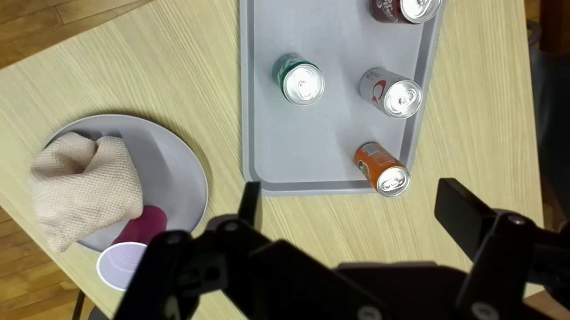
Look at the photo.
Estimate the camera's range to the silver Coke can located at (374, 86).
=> Depth: 474 mm.
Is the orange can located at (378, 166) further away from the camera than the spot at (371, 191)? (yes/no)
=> no
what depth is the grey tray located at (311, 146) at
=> The grey tray located at (311, 146) sits about 565 mm away.
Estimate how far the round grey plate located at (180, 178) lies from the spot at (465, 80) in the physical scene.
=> Around 515 mm, point to point.
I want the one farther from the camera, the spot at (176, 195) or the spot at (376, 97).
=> I'd go with the spot at (176, 195).
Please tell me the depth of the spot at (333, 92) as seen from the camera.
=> 533 mm or so.
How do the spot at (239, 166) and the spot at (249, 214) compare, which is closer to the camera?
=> The spot at (249, 214) is closer to the camera.
